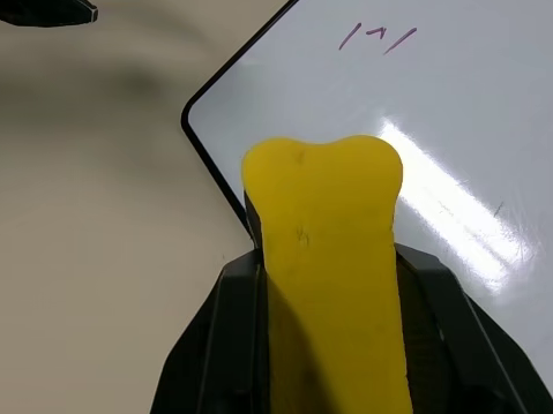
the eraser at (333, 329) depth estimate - 8.0 cm
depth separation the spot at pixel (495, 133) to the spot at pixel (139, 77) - 10.6 cm
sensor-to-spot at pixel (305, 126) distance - 20.6 cm
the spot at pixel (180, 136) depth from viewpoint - 24.6 cm
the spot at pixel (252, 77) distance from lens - 23.2 cm
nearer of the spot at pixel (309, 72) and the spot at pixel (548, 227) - The spot at pixel (548, 227)
